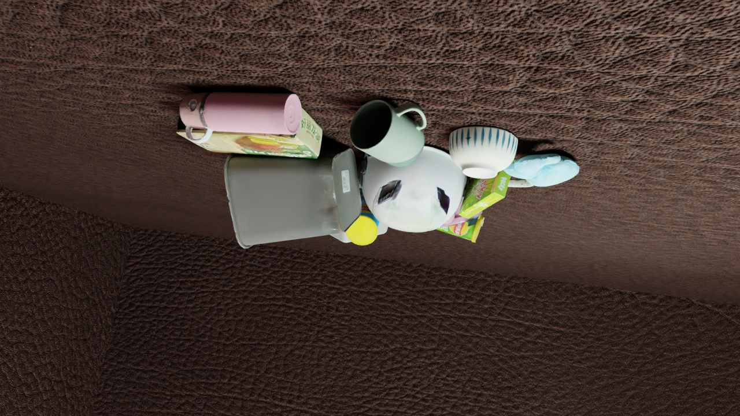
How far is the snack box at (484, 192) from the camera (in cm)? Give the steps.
Edge pixels: (460, 209), (510, 178)
Actual size across the line of sight ≈ 11.7 cm
Apparent size = √((510 − 460)² + (209 − 178)²) = 59 px
Focal length ≈ 530 px
Depth = focal length × actual size / apparent size = 530 × 11.7 / 59 = 105.1 cm
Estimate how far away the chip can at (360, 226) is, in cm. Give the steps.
Edge pixels: (373, 215), (352, 243)
Actual size across the line of sight ≈ 8.1 cm
Apparent size = √((373 − 352)² + (243 − 215)²) = 35 px
Depth = focal length × actual size / apparent size = 530 × 8.1 / 35 = 122.7 cm
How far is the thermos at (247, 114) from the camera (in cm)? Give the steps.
Edge pixels: (181, 120), (301, 108)
Actual size across the line of sight ≈ 19.8 cm
Apparent size = √((301 − 181)² + (120 − 108)²) = 121 px
Depth = focal length × actual size / apparent size = 530 × 19.8 / 121 = 86.7 cm
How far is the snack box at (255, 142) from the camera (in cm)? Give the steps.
Edge pixels: (189, 140), (319, 149)
Actual size across the line of sight ≈ 23.8 cm
Apparent size = √((319 − 189)² + (149 − 140)²) = 130 px
Depth = focal length × actual size / apparent size = 530 × 23.8 / 130 = 97.0 cm
